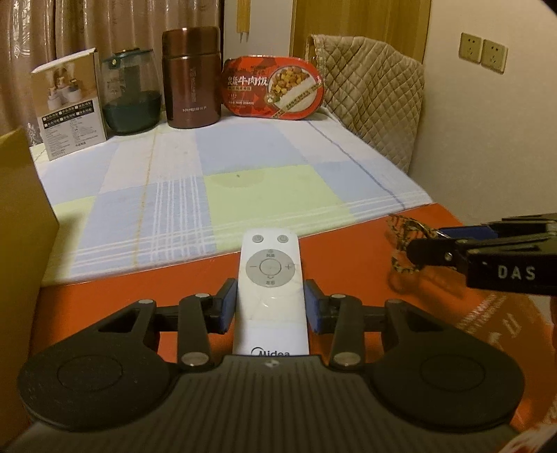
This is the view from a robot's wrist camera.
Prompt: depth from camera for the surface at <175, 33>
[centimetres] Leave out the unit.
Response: 34.5

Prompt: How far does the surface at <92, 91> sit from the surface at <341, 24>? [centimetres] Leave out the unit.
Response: 59.7

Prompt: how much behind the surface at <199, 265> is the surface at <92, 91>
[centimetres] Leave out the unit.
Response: 12.4

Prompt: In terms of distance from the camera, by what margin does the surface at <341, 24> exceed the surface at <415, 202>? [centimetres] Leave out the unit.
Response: 20.8

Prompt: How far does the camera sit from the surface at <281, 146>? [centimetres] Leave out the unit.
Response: 40.1

